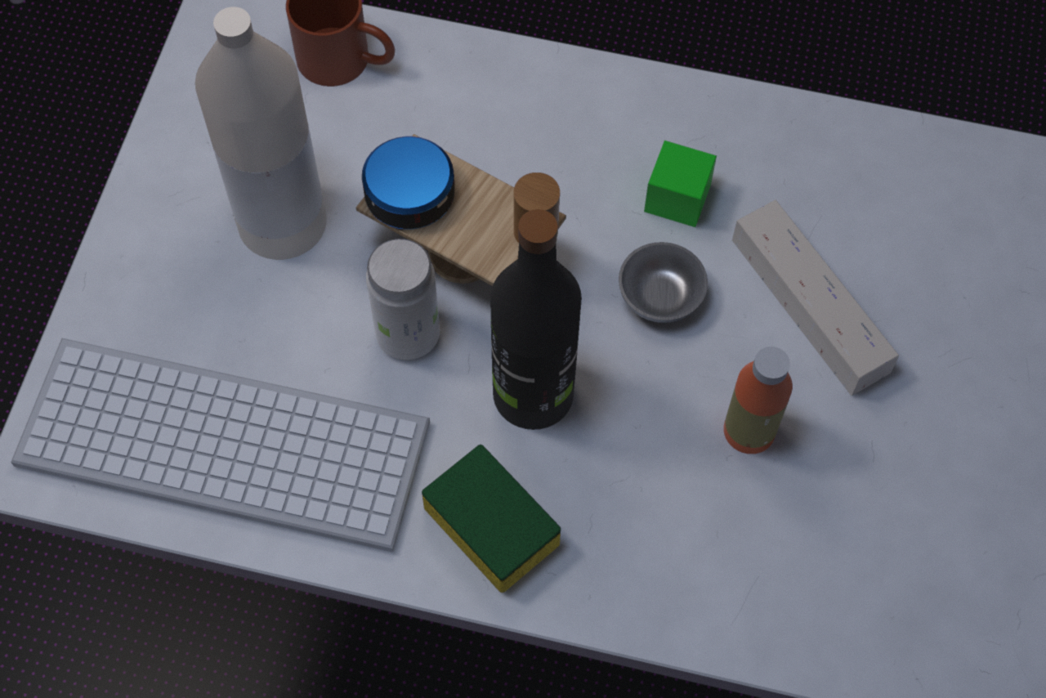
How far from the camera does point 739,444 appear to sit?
4.704ft

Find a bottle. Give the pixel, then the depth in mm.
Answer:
[261,139], 1352 mm

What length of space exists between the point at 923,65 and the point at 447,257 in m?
1.324

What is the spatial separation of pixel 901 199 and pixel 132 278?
0.762m

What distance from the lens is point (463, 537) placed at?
1.364 m

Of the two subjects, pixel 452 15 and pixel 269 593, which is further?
pixel 452 15

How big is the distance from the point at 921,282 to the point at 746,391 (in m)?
0.279

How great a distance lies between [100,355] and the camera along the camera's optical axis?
4.814 feet

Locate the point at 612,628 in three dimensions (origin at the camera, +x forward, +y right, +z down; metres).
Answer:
(1.370, 0.078, 0.244)

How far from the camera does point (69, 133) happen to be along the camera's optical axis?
2.434m

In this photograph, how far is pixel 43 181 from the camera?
2.395 m

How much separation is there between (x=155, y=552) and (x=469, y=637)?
2.440 feet

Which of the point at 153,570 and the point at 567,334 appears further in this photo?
the point at 153,570

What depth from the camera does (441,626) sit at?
2.087m

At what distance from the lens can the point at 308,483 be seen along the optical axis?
1411 millimetres

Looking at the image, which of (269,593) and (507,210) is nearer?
(507,210)

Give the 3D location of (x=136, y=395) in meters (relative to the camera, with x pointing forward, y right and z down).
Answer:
(1.449, -0.357, 0.043)

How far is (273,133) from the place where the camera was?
1352 millimetres

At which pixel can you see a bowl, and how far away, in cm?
[663,282], 152.1 cm
